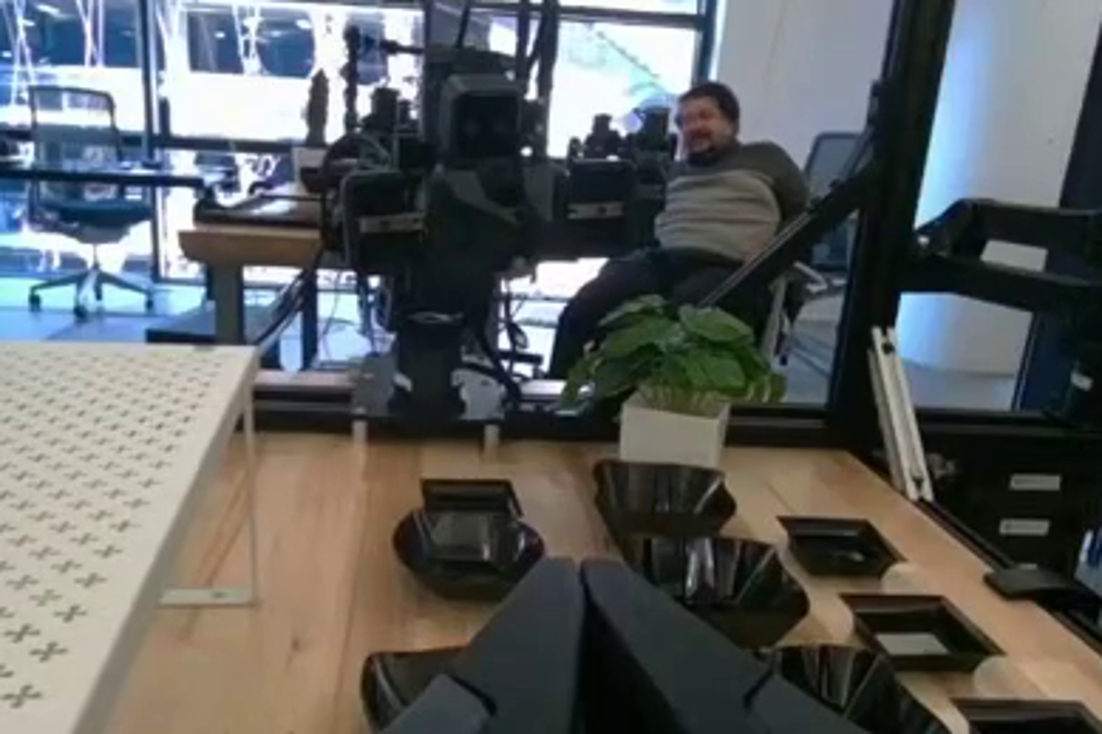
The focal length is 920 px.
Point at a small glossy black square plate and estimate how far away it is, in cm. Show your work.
Pixel: (919, 630)
Edges: (855, 630), (983, 635)
Apparent size = √((983 - 855)² + (635 - 630)²) = 128 px
True size ≈ 6.5 cm
Depth = focal length × true size / apparent size = 920 × 6.5 / 128 = 46.7 cm
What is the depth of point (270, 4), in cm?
412.9
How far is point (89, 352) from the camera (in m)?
0.430
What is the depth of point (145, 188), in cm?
427.0
